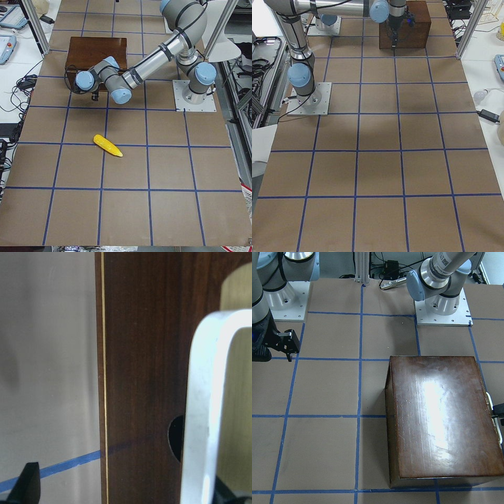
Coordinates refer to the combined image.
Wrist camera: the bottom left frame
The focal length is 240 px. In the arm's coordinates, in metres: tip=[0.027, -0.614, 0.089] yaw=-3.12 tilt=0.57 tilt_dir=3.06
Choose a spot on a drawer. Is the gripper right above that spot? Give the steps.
Drawer: at (144, 357)
Going straight down, the gripper lands at: (55, 425)
Error right in the picture: about 0.048 m
Error up in the picture: about 0.067 m
Picture right, in the arm's axes = (cos(yaw), sin(yaw)) = (cos(-3.12), sin(-3.12)) = (-1.000, -0.022)
Picture up, in the arm's axes = (-sin(yaw), cos(yaw)) = (0.022, -1.000)
Move = error right * picture right + error up * picture up = 0.048 * (-1.000, -0.022) + 0.067 * (0.022, -1.000) = (-0.047, -0.068) m
New position = tip + move = (0.027, -0.614) + (-0.047, -0.068) = (-0.020, -0.682) m
Length of the move = sqrt((-0.047)^2 + (-0.068)^2) = 0.083 m
Lined up (within 0.02 m)? 0.083 >= 0.02, so no
